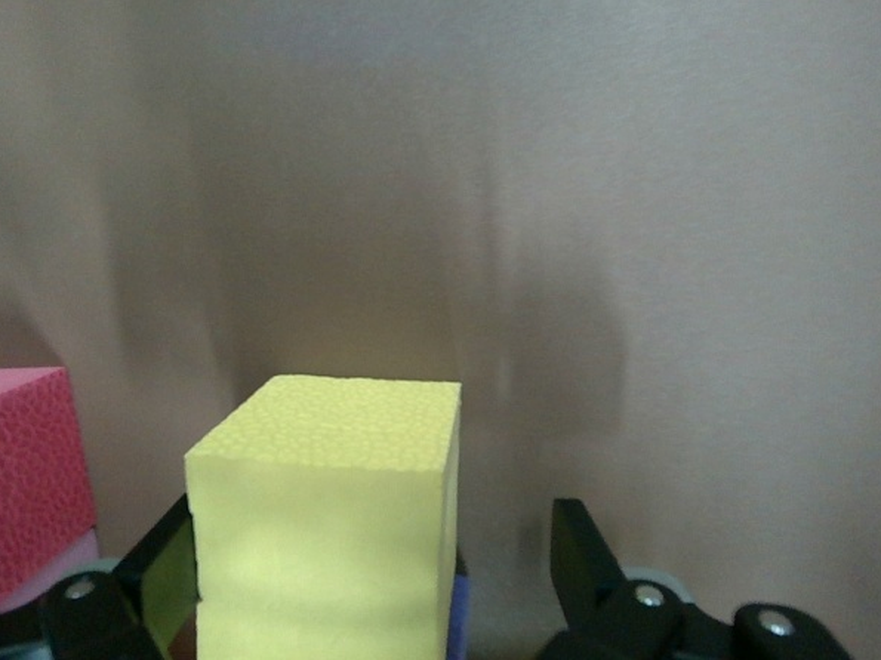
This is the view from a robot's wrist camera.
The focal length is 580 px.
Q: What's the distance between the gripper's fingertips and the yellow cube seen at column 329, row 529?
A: 4.1 centimetres
